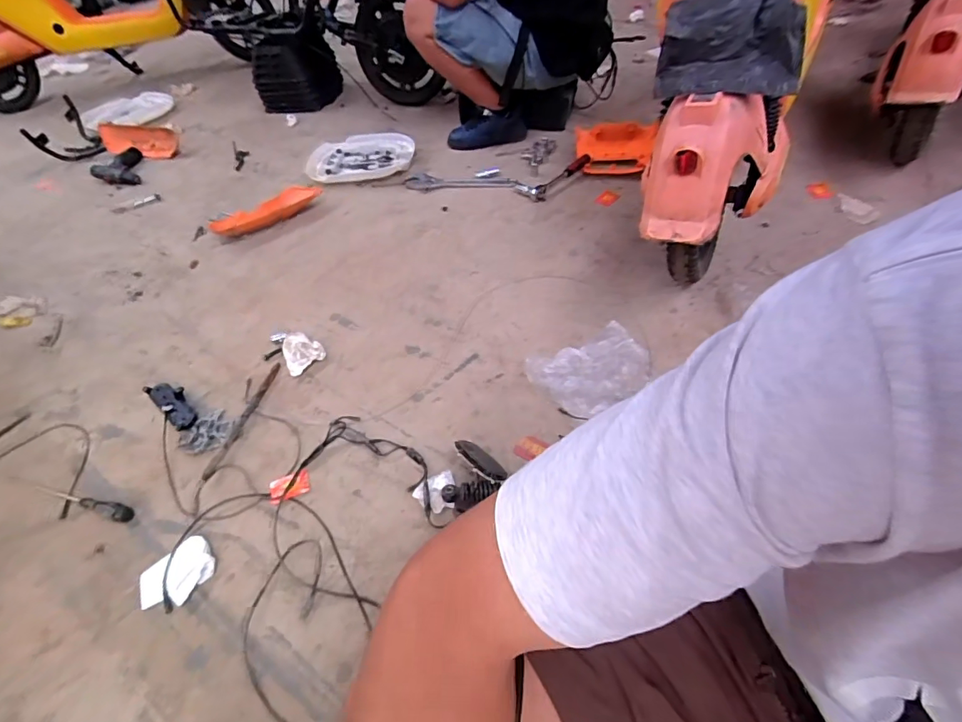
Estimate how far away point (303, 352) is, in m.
1.073
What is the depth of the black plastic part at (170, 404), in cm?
100.5
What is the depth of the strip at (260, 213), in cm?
144.4
